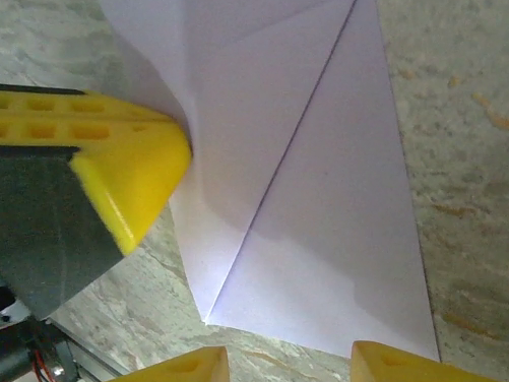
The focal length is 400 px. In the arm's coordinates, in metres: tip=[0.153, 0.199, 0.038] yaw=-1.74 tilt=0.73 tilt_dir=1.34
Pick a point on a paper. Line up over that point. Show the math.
Paper: at (297, 235)
Going straight down, the gripper lands at: (352, 309)
Error right in the image ≈ -0.020 m
Error up in the image ≈ 0.017 m
Image right, in the arm's axes = (cos(yaw), sin(yaw)) = (cos(-1.74), sin(-1.74)) = (-0.168, -0.986)
Image up, in the arm's axes = (-sin(yaw), cos(yaw)) = (0.986, -0.168)
Move = error right × image right + error up × image up = -0.020 × (-0.168, -0.986) + 0.017 × (0.986, -0.168) = (0.020, 0.017) m
Target = tip + move = (0.153, 0.199) + (0.020, 0.017) = (0.173, 0.216) m
Length of the move = √(0.020² + 0.017²) = 0.026 m
Lined up before the move (within 0.02 m)? 0.026 ≥ 0.02, so no
